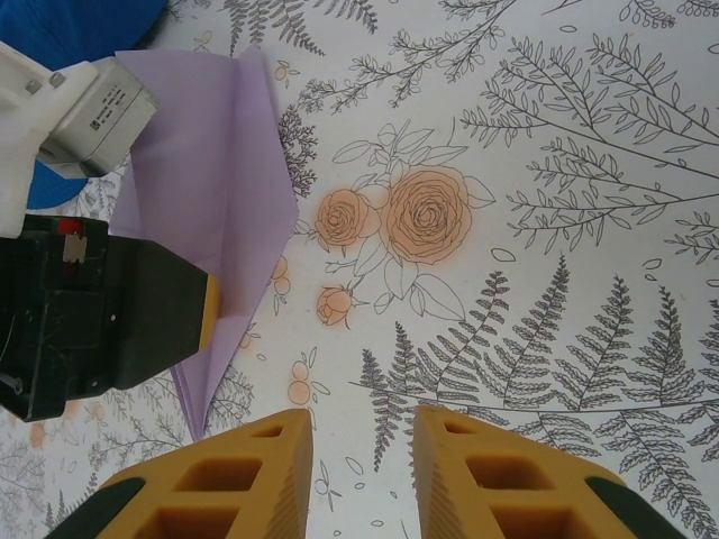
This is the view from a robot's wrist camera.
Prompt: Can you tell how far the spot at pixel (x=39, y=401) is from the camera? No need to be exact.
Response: 0.14 metres

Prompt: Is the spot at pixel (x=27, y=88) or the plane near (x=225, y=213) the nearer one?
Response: the spot at pixel (x=27, y=88)

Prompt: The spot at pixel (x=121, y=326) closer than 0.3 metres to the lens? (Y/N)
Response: Y

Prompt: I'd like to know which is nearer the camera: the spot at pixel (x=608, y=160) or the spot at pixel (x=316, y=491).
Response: the spot at pixel (x=608, y=160)

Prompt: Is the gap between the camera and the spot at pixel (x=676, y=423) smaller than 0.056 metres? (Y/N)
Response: N

